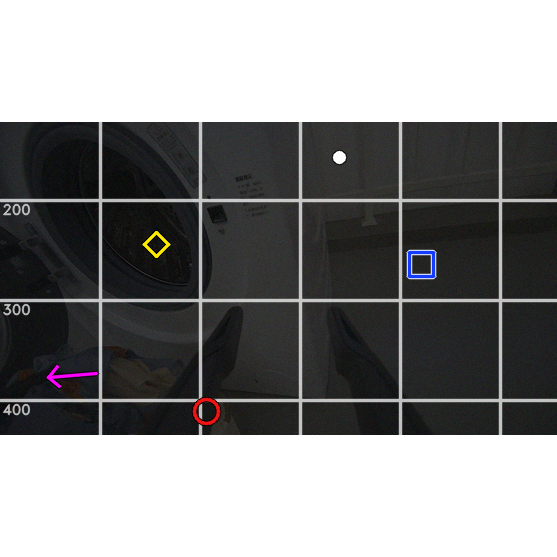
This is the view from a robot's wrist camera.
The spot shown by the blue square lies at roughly 0.783 metres from the camera.
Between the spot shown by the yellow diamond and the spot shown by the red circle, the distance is 0.611 metres.
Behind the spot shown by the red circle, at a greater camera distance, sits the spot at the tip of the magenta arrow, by 0.182 metres.
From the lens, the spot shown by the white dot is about 0.864 metres away.
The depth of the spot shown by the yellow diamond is 0.574 metres.
